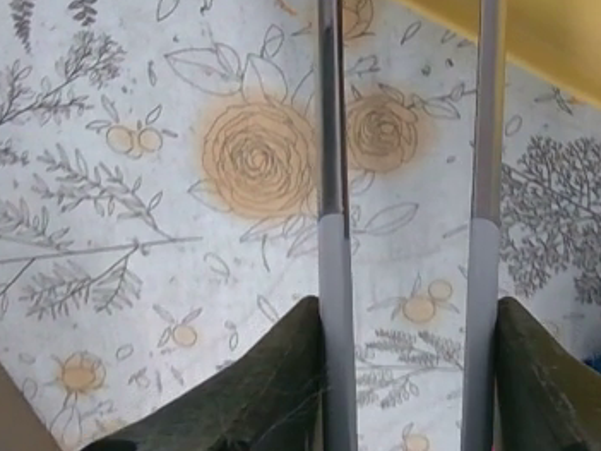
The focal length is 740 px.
pixel 166,69 range from camera: 10 inches
pixel 446,227 camera range: 10 inches
pixel 404,350 or pixel 529,91 in front: pixel 529,91
further back: pixel 334,443 or pixel 249,294: pixel 249,294
camera depth of pixel 185,362: 12 inches
